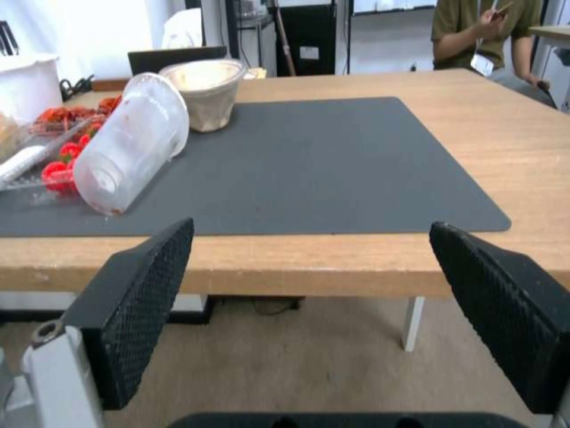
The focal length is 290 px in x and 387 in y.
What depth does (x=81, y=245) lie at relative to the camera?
256 millimetres

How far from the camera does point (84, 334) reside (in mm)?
62

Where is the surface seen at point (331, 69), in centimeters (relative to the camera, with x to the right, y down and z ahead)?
(40.3, -98.4, 259.8)

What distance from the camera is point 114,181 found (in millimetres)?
272

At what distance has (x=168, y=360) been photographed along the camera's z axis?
1048 mm

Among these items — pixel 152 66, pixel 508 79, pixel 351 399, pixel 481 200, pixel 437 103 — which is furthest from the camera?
pixel 508 79

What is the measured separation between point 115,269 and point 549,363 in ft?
0.367

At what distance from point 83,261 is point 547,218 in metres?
0.385

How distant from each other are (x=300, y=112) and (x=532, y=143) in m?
0.328

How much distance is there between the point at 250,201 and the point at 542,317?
243mm

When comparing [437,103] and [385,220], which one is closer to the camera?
[385,220]

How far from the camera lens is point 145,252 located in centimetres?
8.5

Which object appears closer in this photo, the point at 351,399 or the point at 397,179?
the point at 397,179

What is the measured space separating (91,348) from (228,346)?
109.1cm

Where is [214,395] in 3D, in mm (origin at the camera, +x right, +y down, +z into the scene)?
(-239, 446, 949)

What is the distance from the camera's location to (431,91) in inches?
22.13

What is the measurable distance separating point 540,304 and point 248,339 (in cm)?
110.3

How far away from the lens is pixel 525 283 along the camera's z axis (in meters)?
0.078

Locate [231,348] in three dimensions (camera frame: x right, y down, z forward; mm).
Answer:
(-204, 374, 1074)

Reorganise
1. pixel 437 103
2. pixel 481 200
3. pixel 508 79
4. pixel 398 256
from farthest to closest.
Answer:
pixel 508 79 > pixel 437 103 > pixel 481 200 > pixel 398 256

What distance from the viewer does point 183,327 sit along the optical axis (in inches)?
45.33

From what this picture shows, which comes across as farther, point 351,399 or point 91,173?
point 351,399

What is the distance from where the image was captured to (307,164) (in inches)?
13.61
